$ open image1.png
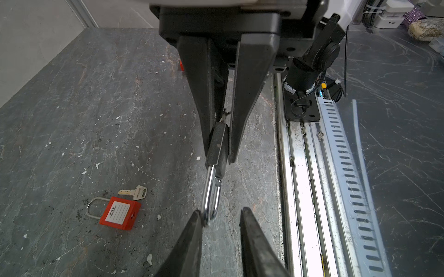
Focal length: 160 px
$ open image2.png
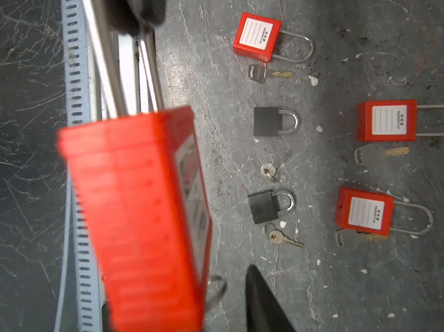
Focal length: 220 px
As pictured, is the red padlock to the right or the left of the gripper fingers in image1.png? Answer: left
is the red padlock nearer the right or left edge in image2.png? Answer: right
